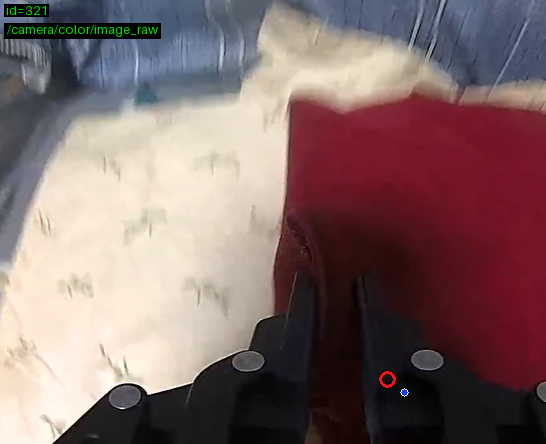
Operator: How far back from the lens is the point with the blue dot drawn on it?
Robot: The photo places the point with the blue dot drawn on it at a depth of 7.3 centimeters.
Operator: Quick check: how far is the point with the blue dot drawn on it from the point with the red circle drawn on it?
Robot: distance from the point with the blue dot drawn on it to the point with the red circle drawn on it is roughly 0.5 centimeters
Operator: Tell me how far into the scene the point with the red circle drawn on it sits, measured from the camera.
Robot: From the viewpoint of this photo, the point with the red circle drawn on it is 7.6 centimeters away.
